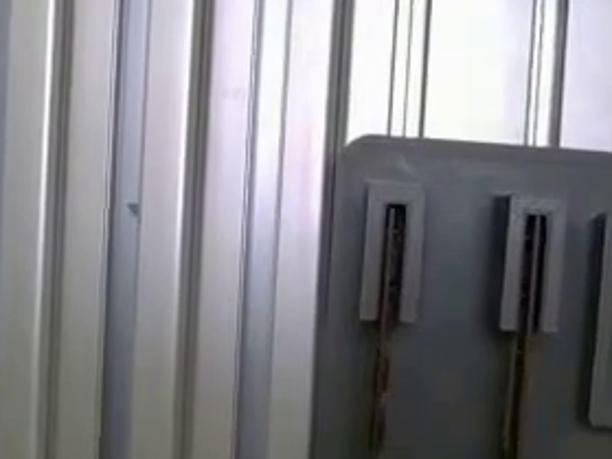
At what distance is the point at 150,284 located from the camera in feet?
0.82

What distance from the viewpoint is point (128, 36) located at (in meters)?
0.25

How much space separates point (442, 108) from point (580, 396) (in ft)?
0.29

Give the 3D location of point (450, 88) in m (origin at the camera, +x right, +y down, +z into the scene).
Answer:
(0.041, -0.039, 0.245)

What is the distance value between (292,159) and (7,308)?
9.2 centimetres

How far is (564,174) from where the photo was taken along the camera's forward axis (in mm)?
236

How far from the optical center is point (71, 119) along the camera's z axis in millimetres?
253

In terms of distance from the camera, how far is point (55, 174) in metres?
0.25

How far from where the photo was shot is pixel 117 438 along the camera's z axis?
0.826 feet

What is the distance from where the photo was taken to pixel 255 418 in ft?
0.82

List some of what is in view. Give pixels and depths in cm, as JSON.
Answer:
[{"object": "tray", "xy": [461, 196], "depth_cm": 23.7}]

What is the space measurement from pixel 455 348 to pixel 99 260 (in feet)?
0.34

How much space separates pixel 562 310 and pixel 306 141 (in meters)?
0.09

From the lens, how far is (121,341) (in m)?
0.25

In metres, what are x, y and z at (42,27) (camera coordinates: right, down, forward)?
(-0.074, -0.057, 0.253)
